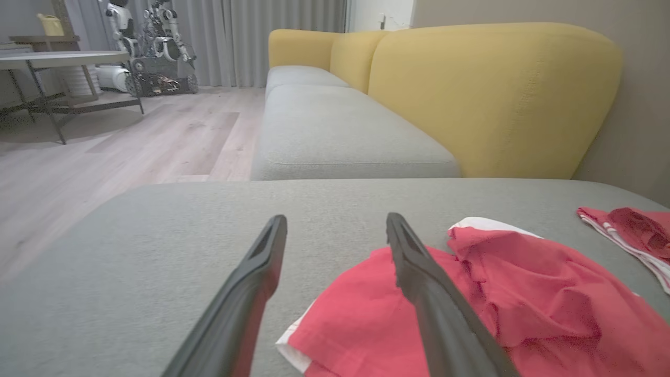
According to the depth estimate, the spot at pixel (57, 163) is 120.8 centimeters from the camera.
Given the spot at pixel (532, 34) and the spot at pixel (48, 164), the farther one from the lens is the spot at pixel (48, 164).
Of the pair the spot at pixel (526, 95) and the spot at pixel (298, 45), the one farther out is the spot at pixel (298, 45).
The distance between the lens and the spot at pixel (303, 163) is 60.8 centimeters.
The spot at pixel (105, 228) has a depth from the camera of 31.8 centimeters.
